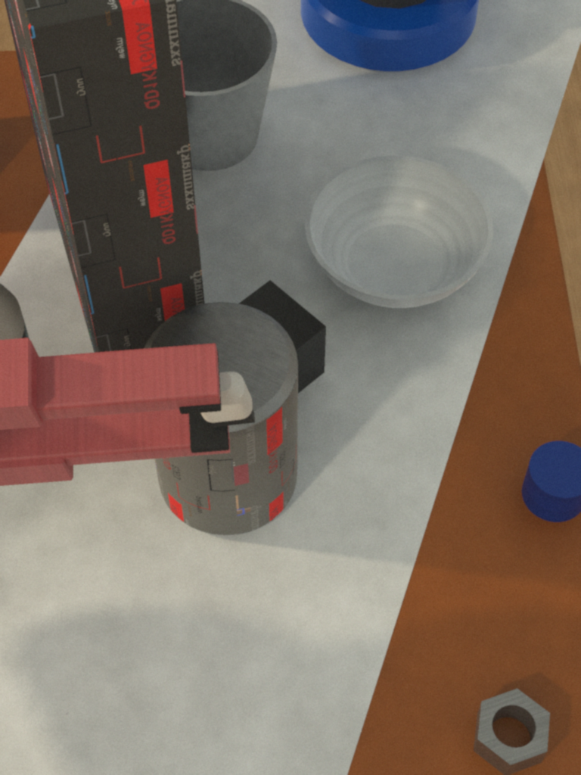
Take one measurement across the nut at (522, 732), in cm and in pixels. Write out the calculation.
True span: about 3.3 cm
Edges: (475, 729), (548, 734)
Apparent span = sqrt((548 - 475)^2 + (734 - 729)^2) = 73 px
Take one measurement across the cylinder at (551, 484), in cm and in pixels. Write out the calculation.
True span: about 4.2 cm
Edges: (551, 441), (551, 521)
Apparent span = 521 - 441 = 80 px
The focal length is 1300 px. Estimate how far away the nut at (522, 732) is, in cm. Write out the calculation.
Distance from the camera = focal length * true span / apparent span = 1300 * 3.3 / 73 = 58.8 cm
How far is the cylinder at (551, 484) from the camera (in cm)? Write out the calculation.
Distance from the camera = focal length * true span / apparent span = 1300 * 4.2 / 80 = 68.2 cm
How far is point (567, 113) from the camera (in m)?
2.146
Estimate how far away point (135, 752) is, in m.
0.614
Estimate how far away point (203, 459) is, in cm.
61.0
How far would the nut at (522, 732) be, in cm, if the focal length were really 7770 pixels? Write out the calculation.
Distance from the camera = focal length * true span / apparent span = 7770 * 3.3 / 73 = 351.2 cm
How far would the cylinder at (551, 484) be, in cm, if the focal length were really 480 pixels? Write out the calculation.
Distance from the camera = focal length * true span / apparent span = 480 * 4.2 / 80 = 25.2 cm
